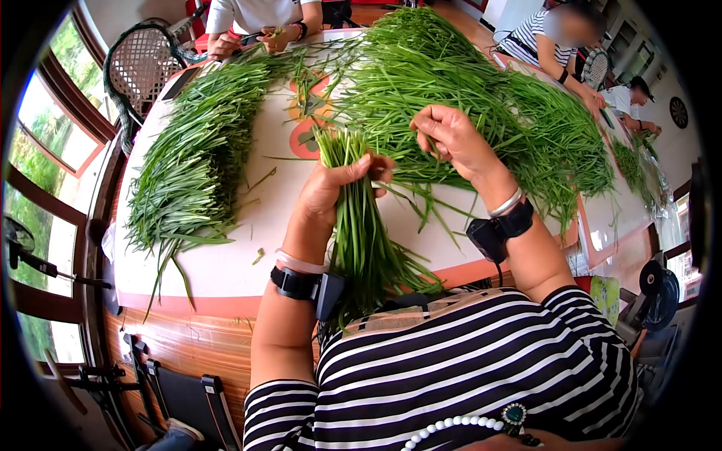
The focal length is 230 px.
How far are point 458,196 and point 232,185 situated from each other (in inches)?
15.92

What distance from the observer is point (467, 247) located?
368 mm

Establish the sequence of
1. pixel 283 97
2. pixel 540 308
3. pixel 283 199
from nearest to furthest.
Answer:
pixel 540 308
pixel 283 199
pixel 283 97

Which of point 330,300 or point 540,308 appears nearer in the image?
point 540,308

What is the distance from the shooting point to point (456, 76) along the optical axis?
1.263 ft

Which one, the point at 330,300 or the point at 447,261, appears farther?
the point at 447,261

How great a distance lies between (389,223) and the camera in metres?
0.372

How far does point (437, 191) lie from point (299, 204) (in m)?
0.242

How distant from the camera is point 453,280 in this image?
347mm

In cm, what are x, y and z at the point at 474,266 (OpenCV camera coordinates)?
(20.8, 9.2, 36.5)

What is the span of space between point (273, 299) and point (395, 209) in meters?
0.234

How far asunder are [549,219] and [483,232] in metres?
0.297

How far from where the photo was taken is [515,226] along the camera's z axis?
0.248 meters

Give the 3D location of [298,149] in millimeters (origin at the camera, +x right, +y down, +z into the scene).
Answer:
(-111, -121, 409)

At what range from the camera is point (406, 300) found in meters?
0.303

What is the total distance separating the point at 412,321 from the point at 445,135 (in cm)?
22.5

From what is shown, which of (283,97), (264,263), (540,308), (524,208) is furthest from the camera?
(283,97)

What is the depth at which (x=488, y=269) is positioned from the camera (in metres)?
0.370

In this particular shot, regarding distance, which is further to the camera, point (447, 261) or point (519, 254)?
point (447, 261)

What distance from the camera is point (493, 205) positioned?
0.888ft

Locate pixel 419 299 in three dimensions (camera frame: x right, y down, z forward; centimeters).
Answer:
(8.8, 12.0, 30.3)

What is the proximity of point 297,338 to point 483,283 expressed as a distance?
484mm

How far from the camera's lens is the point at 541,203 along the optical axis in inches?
15.49
